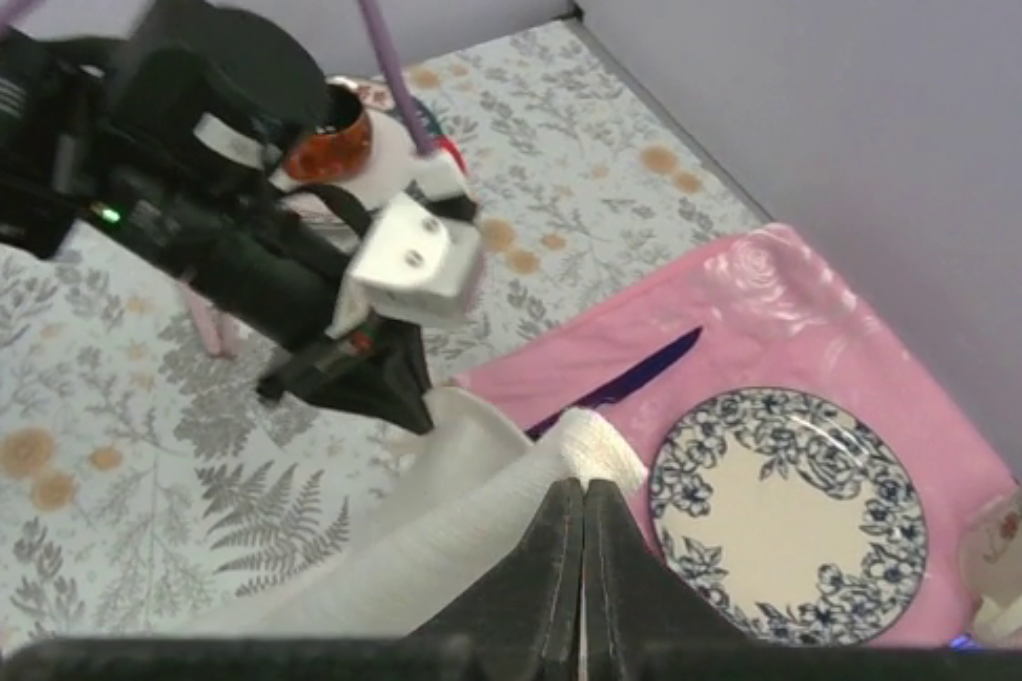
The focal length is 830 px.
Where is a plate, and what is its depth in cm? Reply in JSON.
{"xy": [787, 513], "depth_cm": 63.8}
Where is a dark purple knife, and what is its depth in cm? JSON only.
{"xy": [646, 370], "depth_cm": 69.4}
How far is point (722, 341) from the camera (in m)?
0.724
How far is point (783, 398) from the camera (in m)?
0.684
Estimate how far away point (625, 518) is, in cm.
12.1
